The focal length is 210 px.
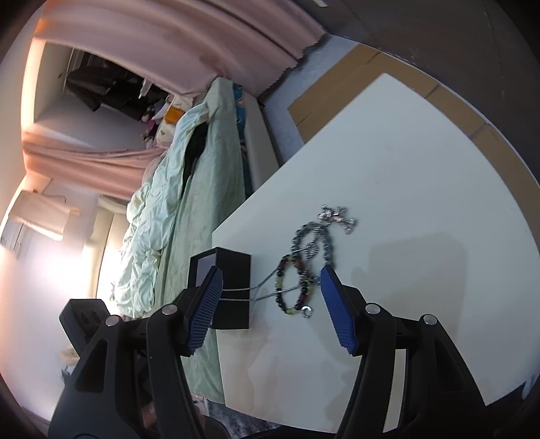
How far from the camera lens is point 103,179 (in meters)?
1.764

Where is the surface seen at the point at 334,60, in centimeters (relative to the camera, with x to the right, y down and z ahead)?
(40.8, -100.0, 100.6)

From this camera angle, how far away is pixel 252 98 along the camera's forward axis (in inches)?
56.04

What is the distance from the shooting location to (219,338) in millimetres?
322

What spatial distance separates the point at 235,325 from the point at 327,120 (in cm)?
98.2

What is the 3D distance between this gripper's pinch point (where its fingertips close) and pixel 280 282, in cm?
13.7

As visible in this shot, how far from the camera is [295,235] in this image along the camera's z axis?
0.839 ft

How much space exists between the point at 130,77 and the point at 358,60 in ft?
8.002

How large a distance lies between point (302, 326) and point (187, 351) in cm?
17.8

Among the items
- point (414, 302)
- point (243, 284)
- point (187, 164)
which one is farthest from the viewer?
point (187, 164)

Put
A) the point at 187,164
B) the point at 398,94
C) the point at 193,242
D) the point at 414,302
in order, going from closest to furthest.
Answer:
1. the point at 414,302
2. the point at 398,94
3. the point at 193,242
4. the point at 187,164

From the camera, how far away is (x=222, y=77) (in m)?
1.291

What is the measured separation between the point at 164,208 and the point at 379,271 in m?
0.852

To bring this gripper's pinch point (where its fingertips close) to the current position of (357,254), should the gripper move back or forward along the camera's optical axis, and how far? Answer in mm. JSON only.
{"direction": "forward", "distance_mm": 59}

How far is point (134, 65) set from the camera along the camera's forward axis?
2.989ft

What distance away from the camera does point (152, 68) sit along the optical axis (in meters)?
0.993

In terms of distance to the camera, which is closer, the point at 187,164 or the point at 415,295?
the point at 415,295

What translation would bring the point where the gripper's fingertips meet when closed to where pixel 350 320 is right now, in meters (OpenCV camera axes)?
(0.031, 0.006, -0.056)

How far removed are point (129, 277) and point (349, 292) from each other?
148.2 cm

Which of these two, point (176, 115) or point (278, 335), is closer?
point (278, 335)

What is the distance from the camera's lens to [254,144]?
2.979 feet

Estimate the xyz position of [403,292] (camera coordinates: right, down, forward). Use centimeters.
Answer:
(11.1, 6.3, 14.0)

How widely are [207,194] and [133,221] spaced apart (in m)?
1.283

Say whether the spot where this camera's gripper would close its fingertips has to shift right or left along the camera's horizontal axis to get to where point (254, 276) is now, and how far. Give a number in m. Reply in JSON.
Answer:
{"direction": "left", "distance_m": 0.026}

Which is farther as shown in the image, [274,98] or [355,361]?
[274,98]

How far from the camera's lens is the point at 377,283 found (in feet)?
0.533

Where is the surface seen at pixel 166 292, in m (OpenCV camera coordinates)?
(-0.378, 0.275, 0.645)
